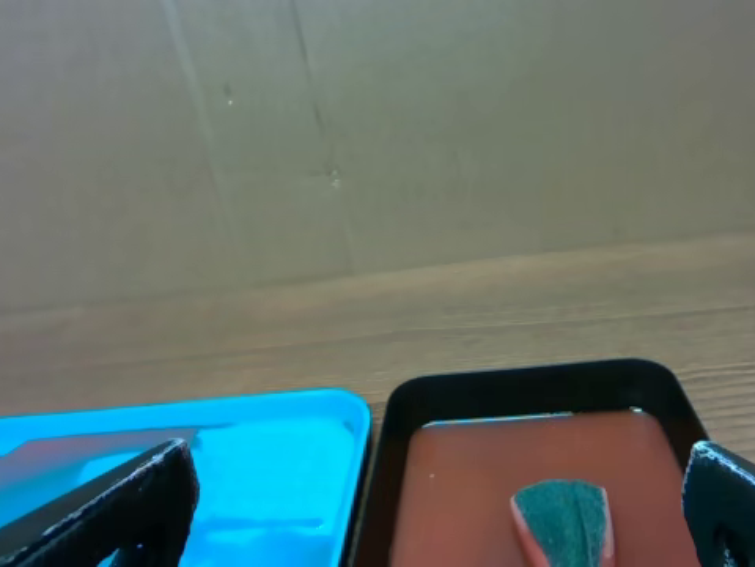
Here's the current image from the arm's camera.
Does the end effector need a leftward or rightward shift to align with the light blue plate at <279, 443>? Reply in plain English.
Measured against the claw, the light blue plate at <279, 443> lies left.
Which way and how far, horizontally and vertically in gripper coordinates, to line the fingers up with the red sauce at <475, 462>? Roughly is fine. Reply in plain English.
The sideways and vertical offset from the gripper's axis to the red sauce at <475, 462> is 2 cm right and 17 cm down.
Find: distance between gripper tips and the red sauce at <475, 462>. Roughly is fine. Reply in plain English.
Distance from the claw tips to the red sauce at <475, 462> is estimated at 25 cm.
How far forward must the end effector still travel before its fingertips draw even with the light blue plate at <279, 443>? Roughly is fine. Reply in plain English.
The along-axis distance from the fingertips to the light blue plate at <279, 443> works out to 22 cm.
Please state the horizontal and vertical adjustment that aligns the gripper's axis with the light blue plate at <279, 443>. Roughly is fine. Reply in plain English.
The alignment correction needed for the light blue plate at <279, 443> in the gripper frame is 12 cm left and 20 cm down.
